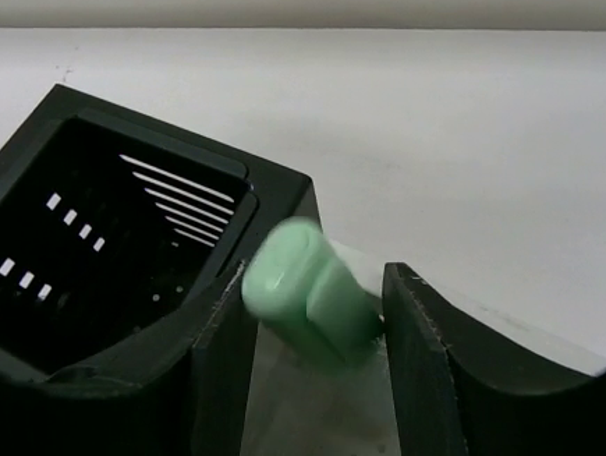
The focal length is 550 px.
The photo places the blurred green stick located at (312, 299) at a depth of 5.0 inches.
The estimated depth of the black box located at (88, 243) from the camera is 8.9 inches.
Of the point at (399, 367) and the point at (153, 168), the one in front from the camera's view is the point at (399, 367).
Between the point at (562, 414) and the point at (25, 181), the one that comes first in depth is the point at (562, 414).
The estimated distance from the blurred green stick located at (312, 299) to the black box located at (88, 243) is 5.3 inches.
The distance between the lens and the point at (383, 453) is 9.7 inches.
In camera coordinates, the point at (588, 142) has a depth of 12.3 inches.
